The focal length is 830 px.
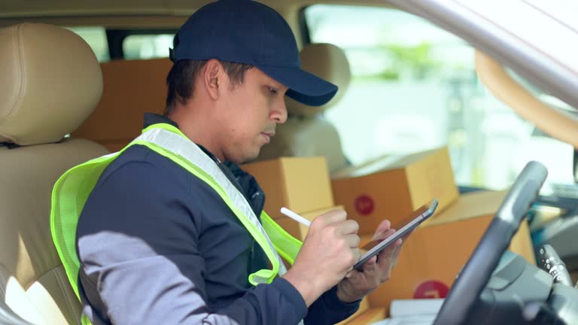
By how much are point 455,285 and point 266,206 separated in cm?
159

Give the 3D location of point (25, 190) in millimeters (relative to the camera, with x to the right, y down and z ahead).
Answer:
(-526, 56, 1661)

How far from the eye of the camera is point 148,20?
309 cm

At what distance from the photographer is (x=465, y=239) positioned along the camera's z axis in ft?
8.93

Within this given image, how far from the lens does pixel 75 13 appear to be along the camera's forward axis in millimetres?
3088

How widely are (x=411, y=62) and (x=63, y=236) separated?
307 inches

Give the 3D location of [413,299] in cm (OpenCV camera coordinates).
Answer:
(41, 45, 276)

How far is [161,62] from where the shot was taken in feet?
8.69

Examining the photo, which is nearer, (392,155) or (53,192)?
(53,192)

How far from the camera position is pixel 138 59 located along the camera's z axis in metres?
2.67

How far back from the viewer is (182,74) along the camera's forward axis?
163 cm

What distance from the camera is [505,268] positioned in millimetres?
1174

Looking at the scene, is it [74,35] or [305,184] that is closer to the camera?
[74,35]

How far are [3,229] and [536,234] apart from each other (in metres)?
2.11

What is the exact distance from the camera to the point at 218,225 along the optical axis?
55.6 inches

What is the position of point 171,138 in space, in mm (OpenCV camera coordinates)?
(-209, -42, 1486)

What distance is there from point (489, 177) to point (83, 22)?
4607 mm

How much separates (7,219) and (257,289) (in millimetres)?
545

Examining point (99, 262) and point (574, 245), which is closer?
point (99, 262)

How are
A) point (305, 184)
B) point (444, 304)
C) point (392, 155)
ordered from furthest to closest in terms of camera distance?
point (392, 155)
point (305, 184)
point (444, 304)

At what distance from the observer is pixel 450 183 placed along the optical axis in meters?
3.18

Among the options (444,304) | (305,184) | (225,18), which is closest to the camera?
(444,304)

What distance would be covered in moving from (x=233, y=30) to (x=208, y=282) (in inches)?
18.7
